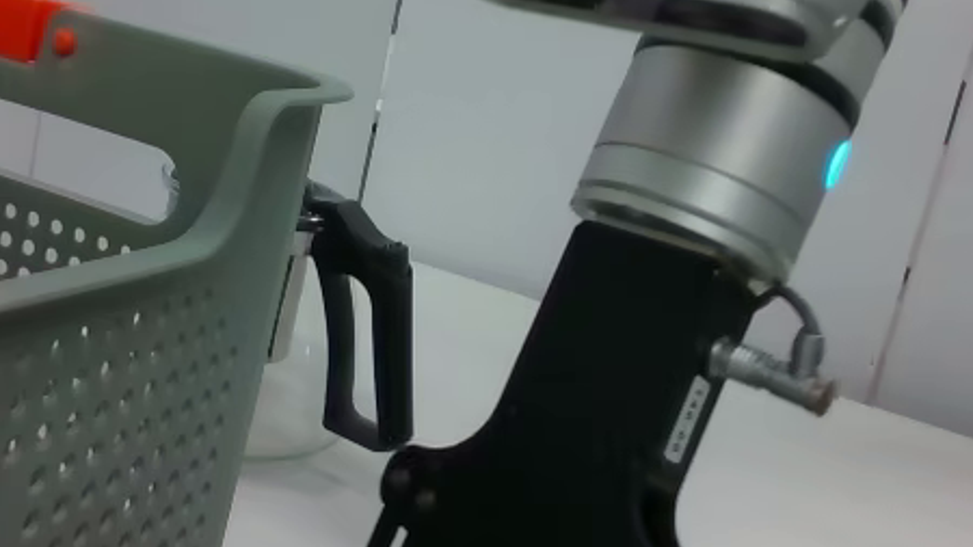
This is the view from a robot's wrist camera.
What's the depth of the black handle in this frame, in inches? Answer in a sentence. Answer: It's about 22.1 in away.
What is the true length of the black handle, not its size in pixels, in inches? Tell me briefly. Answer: Maybe 4.3 in.
